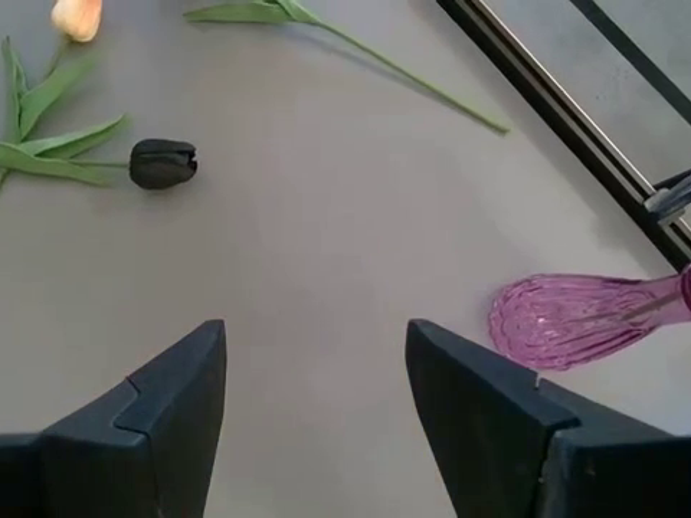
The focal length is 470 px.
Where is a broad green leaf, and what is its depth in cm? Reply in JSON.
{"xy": [64, 146], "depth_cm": 32.9}
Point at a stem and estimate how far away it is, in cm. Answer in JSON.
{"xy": [336, 30], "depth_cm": 39.2}
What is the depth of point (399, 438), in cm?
31.7
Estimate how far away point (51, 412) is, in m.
0.297
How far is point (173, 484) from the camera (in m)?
0.066
